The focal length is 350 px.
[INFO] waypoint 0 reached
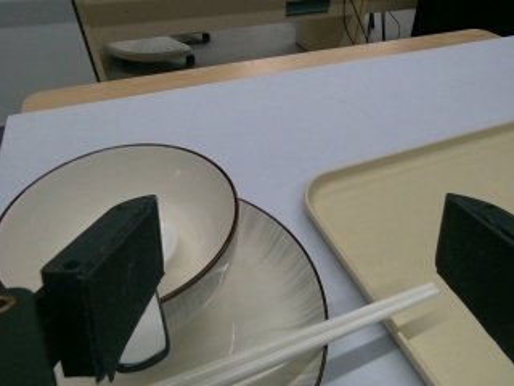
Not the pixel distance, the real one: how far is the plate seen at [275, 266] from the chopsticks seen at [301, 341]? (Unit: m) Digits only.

0.060

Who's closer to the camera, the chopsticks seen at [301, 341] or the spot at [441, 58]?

chopsticks seen at [301, 341]

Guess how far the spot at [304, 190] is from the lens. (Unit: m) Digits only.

0.271

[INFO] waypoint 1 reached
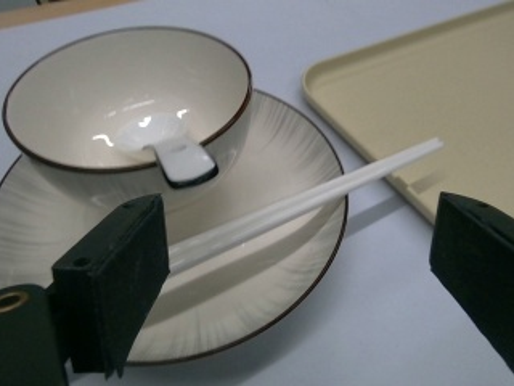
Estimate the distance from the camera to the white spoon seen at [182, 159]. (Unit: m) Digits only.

0.118

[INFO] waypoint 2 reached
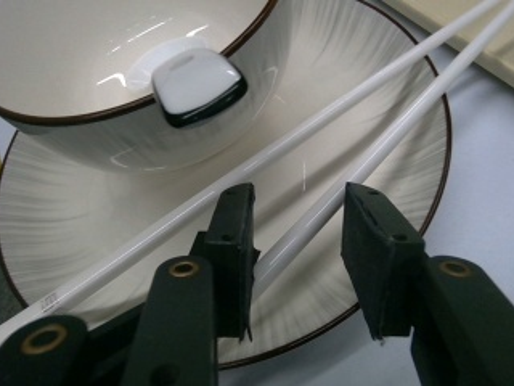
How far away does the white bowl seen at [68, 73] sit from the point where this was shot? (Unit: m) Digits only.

0.146

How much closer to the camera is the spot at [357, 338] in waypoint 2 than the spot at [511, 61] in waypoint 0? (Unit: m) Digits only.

0.380

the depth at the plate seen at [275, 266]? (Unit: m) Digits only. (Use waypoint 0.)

0.218

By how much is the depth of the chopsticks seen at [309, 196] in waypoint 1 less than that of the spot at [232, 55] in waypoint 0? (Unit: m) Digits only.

1.675

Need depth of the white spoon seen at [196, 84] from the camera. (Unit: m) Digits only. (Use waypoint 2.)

0.069

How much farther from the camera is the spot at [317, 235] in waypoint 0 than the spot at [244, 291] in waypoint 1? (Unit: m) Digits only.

0.085

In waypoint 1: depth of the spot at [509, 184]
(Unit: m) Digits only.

0.220

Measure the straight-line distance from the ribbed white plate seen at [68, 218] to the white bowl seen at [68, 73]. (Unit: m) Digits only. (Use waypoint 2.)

0.061

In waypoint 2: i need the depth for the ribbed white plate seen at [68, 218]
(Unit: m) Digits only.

0.154

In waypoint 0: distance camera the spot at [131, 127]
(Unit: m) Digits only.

0.352

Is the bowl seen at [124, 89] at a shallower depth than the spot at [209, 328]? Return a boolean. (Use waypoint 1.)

False

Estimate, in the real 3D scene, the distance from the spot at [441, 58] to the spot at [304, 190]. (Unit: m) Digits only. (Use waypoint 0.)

0.379

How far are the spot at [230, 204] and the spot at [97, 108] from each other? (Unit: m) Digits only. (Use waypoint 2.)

0.096

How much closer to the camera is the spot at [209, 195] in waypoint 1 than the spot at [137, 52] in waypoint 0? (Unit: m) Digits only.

1.416

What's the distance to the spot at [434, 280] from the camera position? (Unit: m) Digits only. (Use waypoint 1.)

0.181

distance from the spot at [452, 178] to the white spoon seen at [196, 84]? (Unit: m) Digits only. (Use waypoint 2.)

0.115

